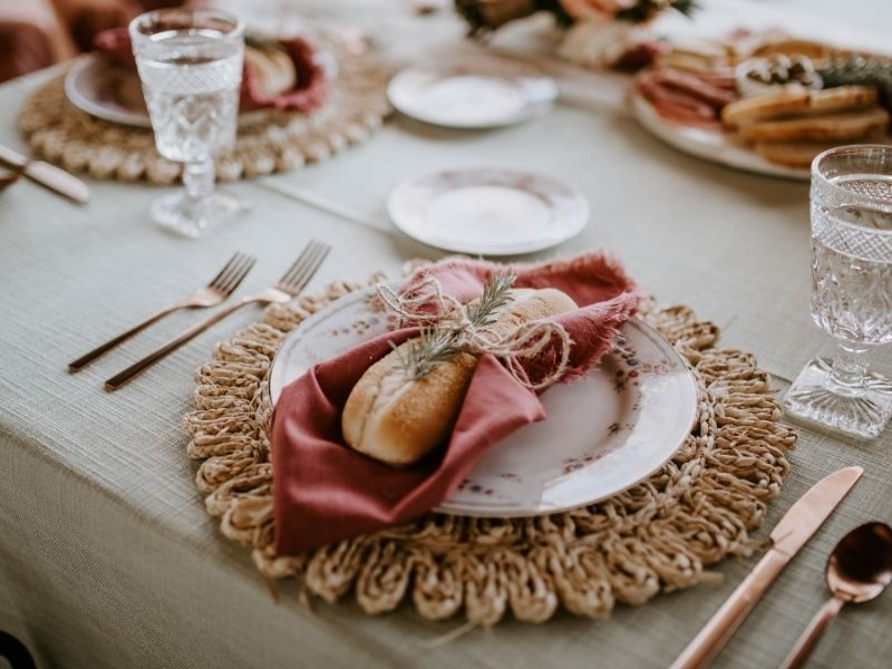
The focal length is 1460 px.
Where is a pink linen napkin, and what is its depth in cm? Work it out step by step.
Location: (482, 423)
Endpoints: (274, 513), (622, 272)
Apparent size = √((622 - 274)² + (513 - 272)²) = 423 px
True size ≈ 24.6 cm
Depth = focal length · true size / apparent size = 1460 · 24.6 / 423 = 84.9 cm
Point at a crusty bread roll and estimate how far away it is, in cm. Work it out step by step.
Location: (430, 397)
Endpoints: (350, 446), (562, 292)
Apparent size = √((562 - 350)² + (446 - 292)²) = 262 px
True size ≈ 15.3 cm
Depth = focal length · true size / apparent size = 1460 · 15.3 / 262 = 85.3 cm
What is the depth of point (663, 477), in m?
0.884
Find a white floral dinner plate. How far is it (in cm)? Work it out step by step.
Location: (556, 446)
Endpoints: (272, 362), (677, 446)
Apparent size = √((677 - 272)² + (446 - 362)²) = 414 px
True size ≈ 25.7 cm
Depth = focal length · true size / apparent size = 1460 · 25.7 / 414 = 90.6 cm
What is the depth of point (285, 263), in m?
1.151
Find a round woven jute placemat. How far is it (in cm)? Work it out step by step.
Location: (511, 550)
Endpoints: (199, 487), (774, 496)
Apparent size = √((774 - 199)² + (496 - 487)²) = 575 px
True size ≈ 33.3 cm
Depth = focal length · true size / apparent size = 1460 · 33.3 / 575 = 84.6 cm
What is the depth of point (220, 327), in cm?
105.4
